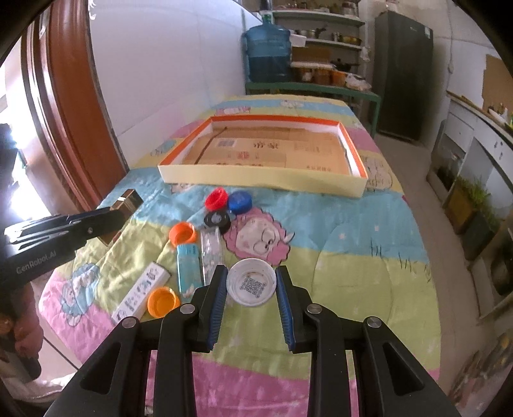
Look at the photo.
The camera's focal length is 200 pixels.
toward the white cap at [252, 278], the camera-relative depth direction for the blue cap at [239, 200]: closer
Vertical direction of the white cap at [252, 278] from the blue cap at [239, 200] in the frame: down
